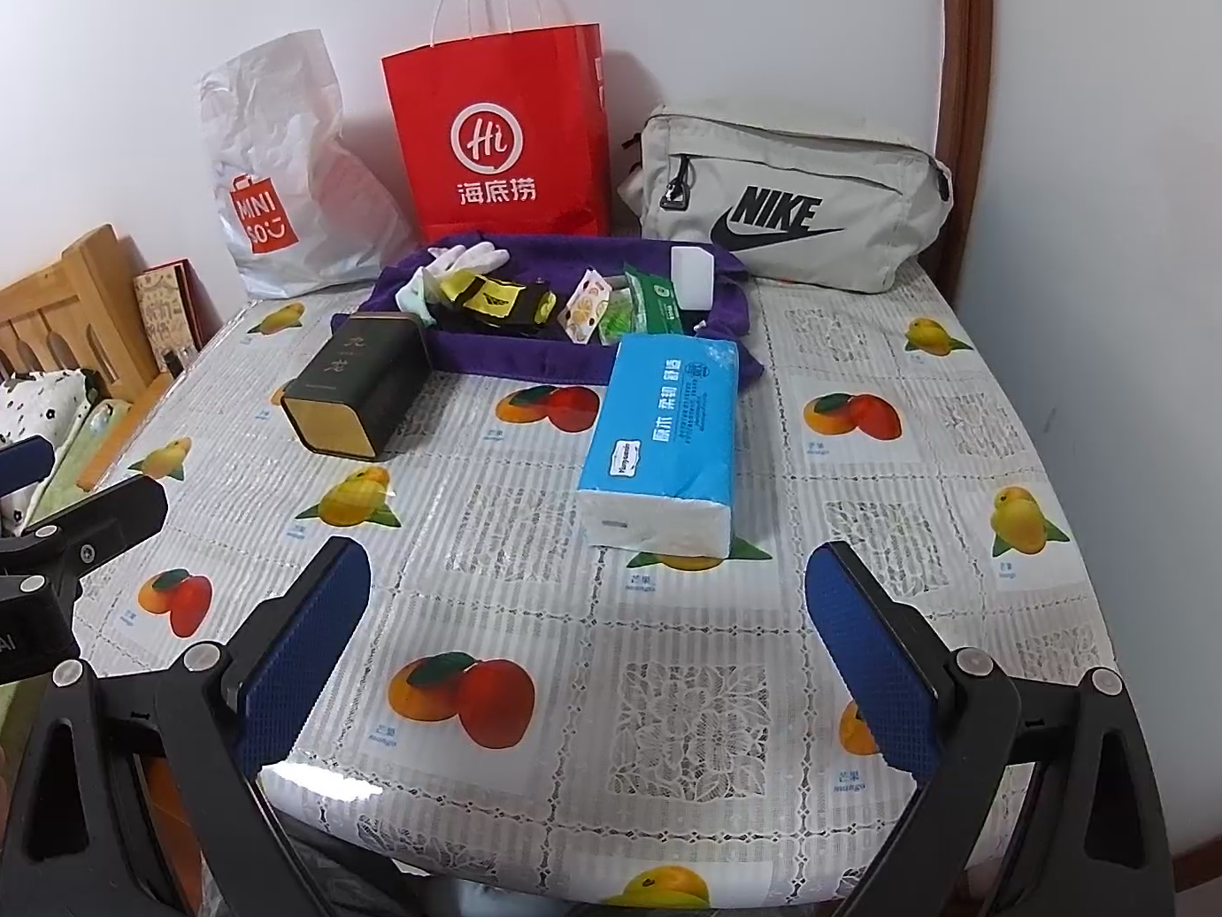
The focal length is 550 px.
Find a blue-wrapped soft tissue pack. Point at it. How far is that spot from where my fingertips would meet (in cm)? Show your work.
Where the fingertips would meet: pixel (593, 541), depth ≈ 12.9 cm
Blue-wrapped soft tissue pack: pixel (665, 443), depth ≈ 31.8 cm
Forward = object depth - fingertip depth = 31.8 - 12.9 = 18.9 cm
Right of the fingertips ≈ 4.4 cm
Down from the fingertips ≈ -0.5 cm
Distance = √(forward² + right² + down²) = √(18.9² + 4.4² + (-0.5)²) = 19.4 cm
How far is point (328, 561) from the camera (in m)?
0.095
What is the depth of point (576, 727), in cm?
24.4
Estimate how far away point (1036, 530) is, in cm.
28.6
